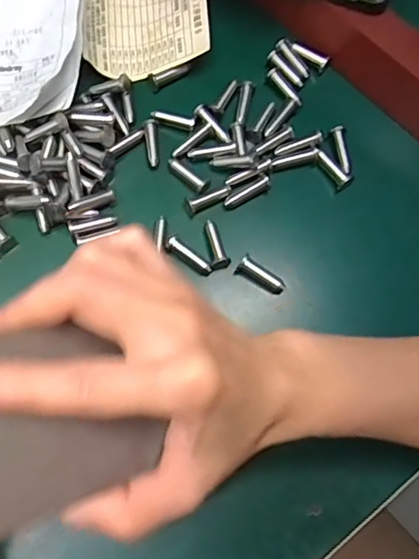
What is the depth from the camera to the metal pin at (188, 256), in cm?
31.1
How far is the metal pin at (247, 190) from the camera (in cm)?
32.1
